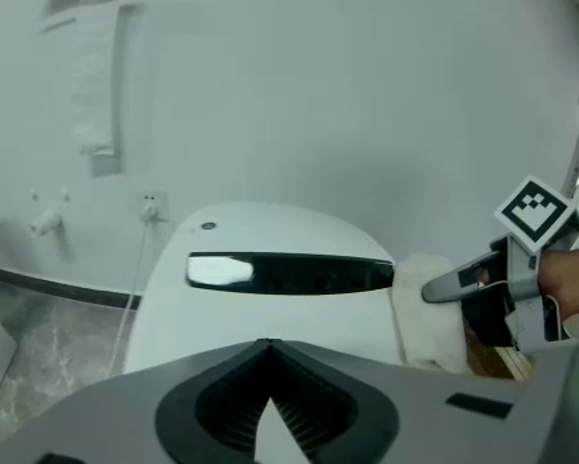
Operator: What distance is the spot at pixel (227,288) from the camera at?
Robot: 20.5 centimeters
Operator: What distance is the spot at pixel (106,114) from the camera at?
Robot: 27.7 centimeters
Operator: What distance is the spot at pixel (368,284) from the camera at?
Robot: 26.8 centimeters
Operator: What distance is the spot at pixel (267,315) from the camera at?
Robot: 19.7 centimeters
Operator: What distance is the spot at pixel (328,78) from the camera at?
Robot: 38.8 centimeters
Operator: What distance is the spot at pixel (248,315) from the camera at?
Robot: 19.1 centimeters
